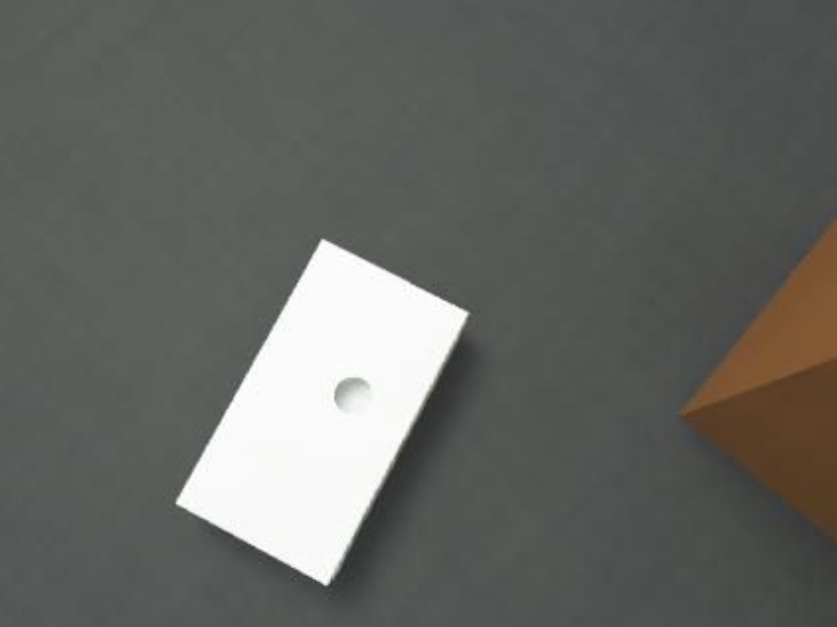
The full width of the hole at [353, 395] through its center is 1.2 centimetres.
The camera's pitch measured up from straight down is 13°.
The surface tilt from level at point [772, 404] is 90°.
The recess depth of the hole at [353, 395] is 1.0 centimetres.
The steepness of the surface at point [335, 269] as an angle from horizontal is 0°.
